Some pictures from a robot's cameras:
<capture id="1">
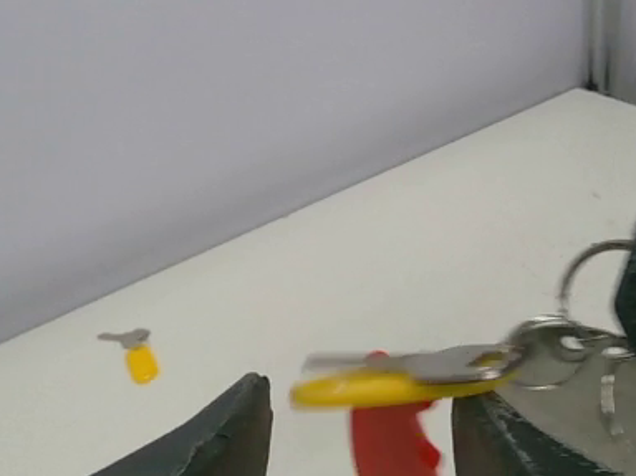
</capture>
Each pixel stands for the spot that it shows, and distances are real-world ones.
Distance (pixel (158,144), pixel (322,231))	17.8 centimetres
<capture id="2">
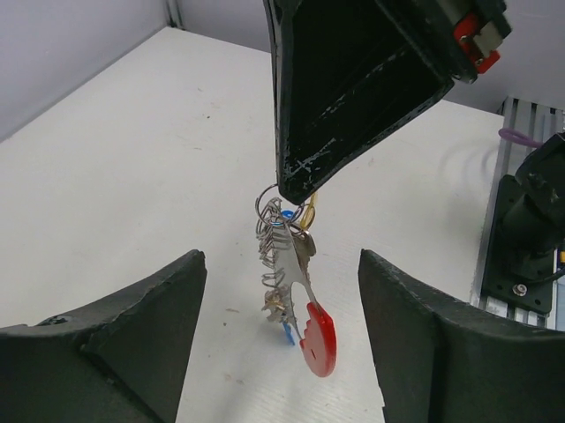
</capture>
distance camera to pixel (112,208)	46.1 centimetres
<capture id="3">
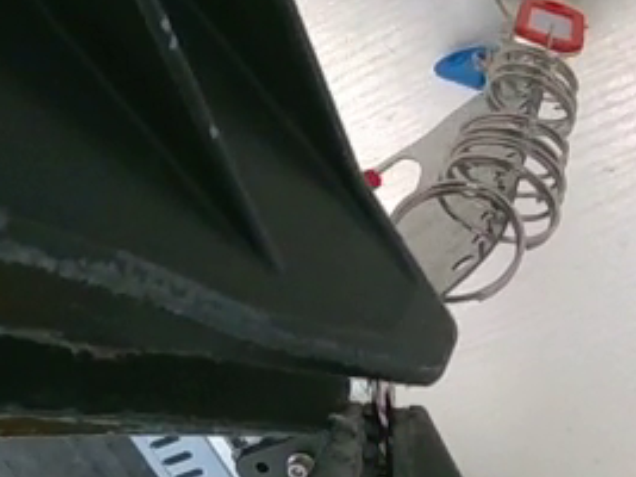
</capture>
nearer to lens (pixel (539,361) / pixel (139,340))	pixel (139,340)
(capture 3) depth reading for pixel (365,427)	12.6 centimetres
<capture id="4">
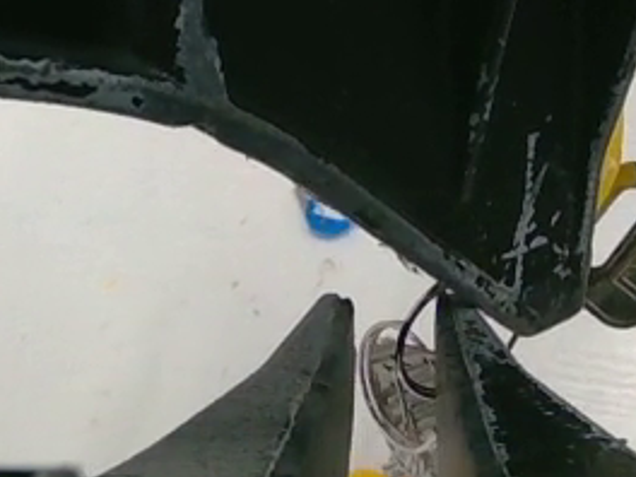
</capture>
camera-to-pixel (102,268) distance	41.2 centimetres
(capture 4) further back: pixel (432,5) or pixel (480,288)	pixel (480,288)
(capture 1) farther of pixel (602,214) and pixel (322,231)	pixel (322,231)
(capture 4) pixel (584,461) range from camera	8.1 centimetres
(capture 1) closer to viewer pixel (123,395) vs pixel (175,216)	pixel (123,395)
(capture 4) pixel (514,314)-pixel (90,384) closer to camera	pixel (514,314)
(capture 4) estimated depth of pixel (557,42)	11.7 centimetres
